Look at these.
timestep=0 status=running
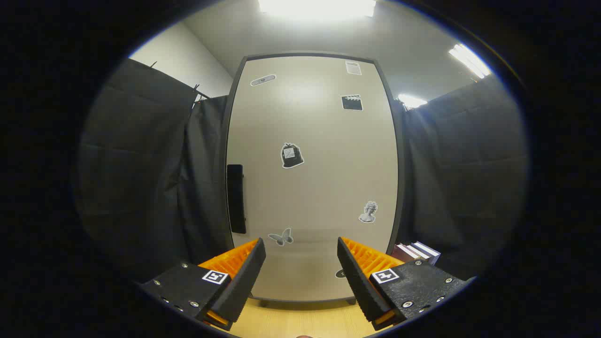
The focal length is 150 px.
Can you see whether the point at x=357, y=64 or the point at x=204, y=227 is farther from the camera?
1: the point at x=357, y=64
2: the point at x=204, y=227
2
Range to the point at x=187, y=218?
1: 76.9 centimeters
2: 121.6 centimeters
1
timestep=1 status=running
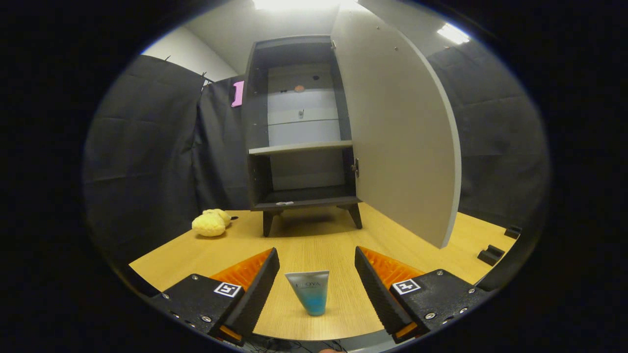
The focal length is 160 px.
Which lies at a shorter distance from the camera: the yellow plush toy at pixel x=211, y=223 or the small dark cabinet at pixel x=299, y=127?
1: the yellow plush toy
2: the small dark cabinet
1
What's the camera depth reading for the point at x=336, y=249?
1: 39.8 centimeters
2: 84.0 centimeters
1
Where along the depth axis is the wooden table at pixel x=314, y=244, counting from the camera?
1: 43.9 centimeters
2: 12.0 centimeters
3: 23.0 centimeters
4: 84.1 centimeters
1
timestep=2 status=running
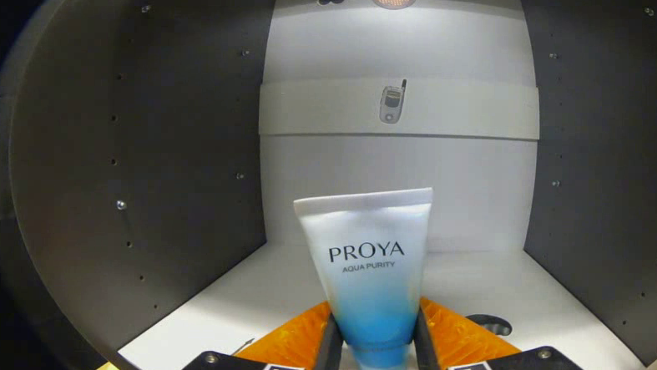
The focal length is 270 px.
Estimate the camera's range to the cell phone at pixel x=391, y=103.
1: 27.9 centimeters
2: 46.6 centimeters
1
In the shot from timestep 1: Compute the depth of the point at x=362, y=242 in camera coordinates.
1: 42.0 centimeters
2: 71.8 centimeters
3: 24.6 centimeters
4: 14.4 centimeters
1
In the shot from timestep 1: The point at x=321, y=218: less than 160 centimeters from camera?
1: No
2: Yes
2
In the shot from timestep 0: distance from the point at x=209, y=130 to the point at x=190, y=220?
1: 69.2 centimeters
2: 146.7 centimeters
1
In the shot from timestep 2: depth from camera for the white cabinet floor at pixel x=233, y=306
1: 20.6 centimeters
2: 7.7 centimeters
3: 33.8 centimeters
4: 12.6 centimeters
1
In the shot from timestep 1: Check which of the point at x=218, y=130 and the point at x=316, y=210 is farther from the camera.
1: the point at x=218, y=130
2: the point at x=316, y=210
1
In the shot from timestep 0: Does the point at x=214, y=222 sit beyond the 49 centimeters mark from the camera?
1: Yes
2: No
1
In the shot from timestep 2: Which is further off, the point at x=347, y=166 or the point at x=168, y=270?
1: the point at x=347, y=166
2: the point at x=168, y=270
1
